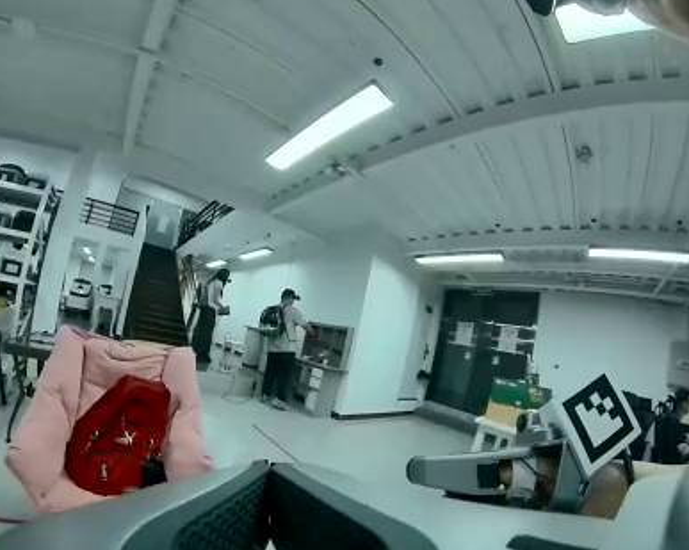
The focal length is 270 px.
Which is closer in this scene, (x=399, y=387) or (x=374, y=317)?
(x=374, y=317)

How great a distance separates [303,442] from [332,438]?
1.474 feet

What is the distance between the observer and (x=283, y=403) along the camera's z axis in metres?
3.420

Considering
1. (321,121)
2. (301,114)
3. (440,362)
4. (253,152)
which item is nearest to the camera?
(321,121)

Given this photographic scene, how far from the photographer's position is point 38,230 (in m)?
1.562

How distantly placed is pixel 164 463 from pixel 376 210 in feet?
12.357

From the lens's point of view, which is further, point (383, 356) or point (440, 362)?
point (440, 362)

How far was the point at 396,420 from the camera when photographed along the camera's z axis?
165.20 inches

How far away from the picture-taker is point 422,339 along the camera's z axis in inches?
210.23

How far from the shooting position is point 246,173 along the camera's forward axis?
3344mm

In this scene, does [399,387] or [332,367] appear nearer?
[332,367]

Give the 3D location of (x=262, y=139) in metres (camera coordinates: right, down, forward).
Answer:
(-0.776, -1.449, 2.694)

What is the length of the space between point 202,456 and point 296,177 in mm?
3269

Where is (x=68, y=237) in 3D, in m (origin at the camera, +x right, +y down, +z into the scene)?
(-2.864, -0.599, 1.976)

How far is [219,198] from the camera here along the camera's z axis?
3418 millimetres

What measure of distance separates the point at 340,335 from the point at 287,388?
110.7 cm

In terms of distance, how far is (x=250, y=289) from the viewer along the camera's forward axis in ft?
18.829

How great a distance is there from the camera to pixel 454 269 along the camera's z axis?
4.960 meters

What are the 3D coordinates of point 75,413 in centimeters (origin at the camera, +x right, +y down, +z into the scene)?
(-99.8, 49.1, 59.0)

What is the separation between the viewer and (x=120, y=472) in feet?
1.611

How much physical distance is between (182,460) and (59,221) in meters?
3.071

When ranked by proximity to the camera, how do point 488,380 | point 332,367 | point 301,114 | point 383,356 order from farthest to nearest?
point 488,380, point 383,356, point 332,367, point 301,114

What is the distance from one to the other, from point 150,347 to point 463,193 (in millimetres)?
3322
